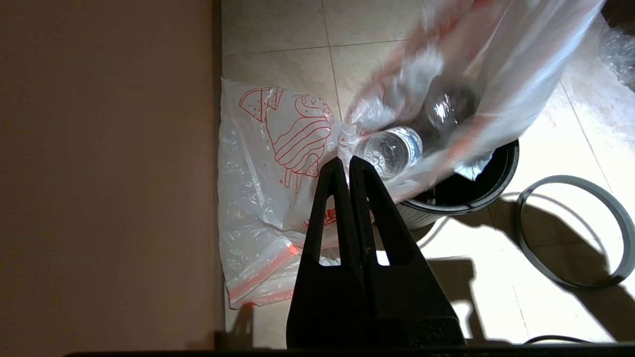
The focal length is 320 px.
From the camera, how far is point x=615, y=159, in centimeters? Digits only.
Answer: 79.3
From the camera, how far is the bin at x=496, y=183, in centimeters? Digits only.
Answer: 46.8
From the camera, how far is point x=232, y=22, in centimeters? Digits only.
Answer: 94.5
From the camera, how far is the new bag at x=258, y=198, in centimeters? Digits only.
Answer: 63.6
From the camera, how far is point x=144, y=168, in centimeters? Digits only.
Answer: 34.0
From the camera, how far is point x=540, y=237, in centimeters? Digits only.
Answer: 72.7
